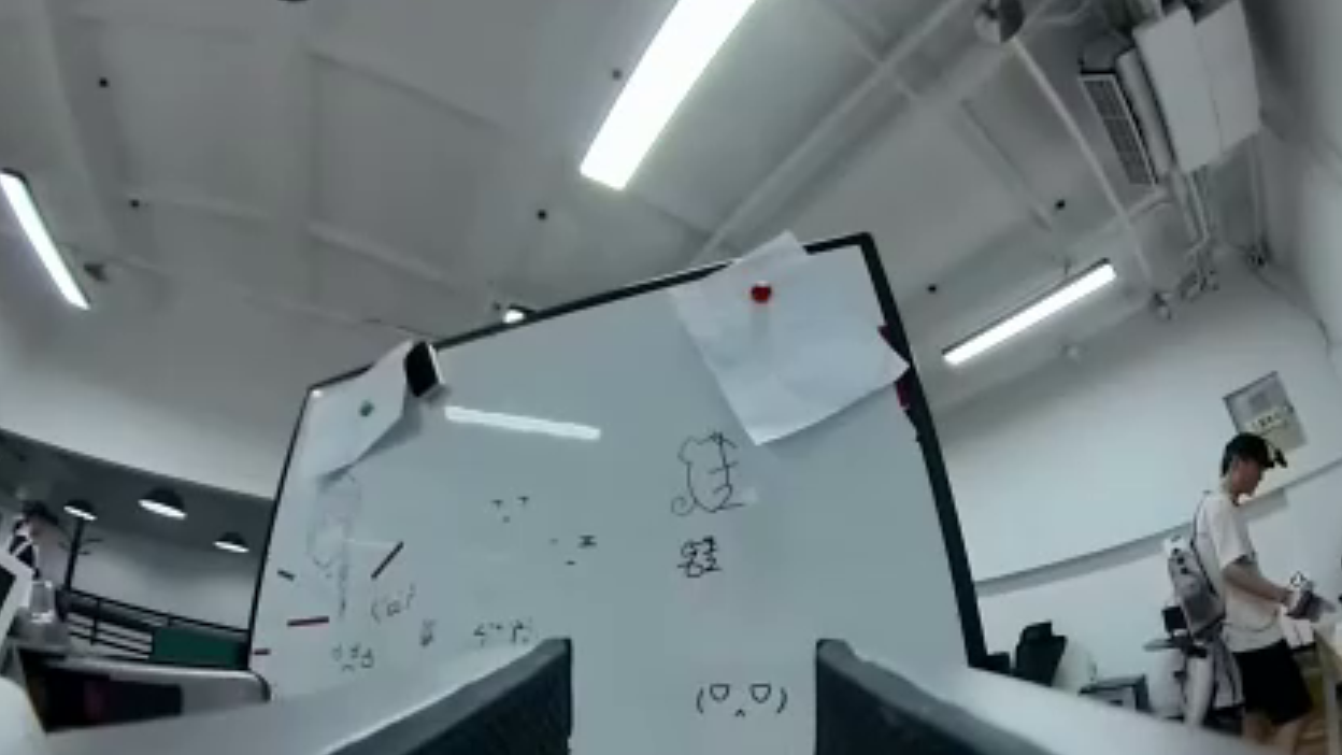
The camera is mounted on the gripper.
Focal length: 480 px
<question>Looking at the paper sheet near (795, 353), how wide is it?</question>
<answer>21.6 centimetres</answer>
